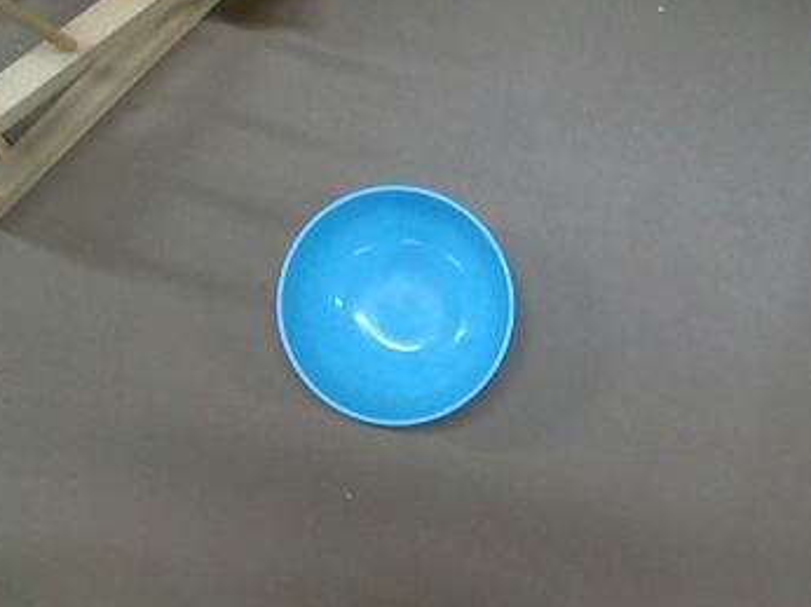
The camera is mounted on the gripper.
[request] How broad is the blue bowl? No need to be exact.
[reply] about 5 in
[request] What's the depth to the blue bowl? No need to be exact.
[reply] about 22 in
